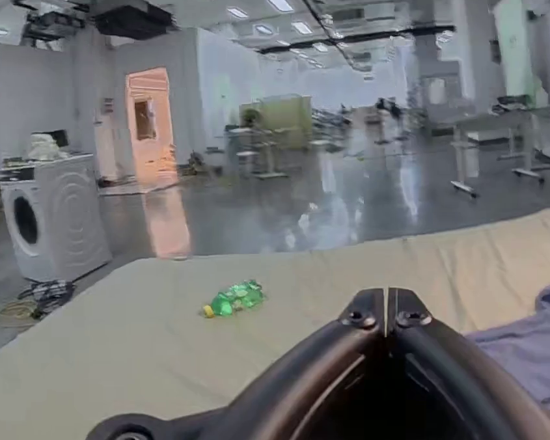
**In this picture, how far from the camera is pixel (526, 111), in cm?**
Roughly 285.2 cm.

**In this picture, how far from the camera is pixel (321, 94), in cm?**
Roughly 760.5 cm.

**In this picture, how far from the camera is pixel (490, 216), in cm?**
Roughly 249.2 cm.

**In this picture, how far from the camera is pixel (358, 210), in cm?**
Roughly 349.9 cm.

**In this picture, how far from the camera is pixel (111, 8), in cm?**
Roughly 595.4 cm.

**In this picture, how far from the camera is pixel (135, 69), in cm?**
Roughly 741.8 cm.

